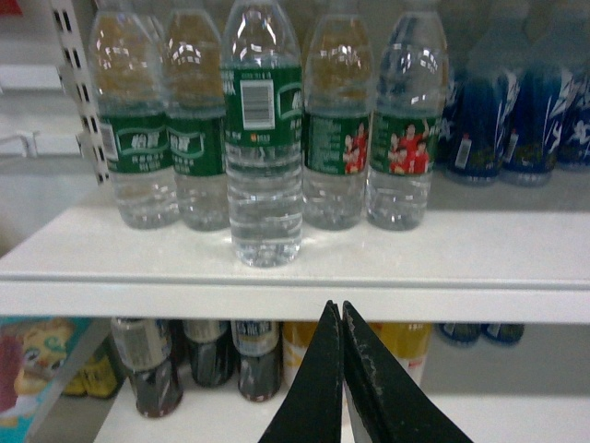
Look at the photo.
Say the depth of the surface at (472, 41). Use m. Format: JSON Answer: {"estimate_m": 0.447}
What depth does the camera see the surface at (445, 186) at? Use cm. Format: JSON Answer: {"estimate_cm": 49.3}
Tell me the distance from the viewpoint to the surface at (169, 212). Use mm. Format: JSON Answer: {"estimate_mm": 383}
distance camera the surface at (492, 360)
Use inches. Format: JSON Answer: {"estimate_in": 24.2}
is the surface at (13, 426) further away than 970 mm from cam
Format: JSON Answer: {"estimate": false}
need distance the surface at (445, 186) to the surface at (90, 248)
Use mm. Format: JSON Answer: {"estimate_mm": 428}
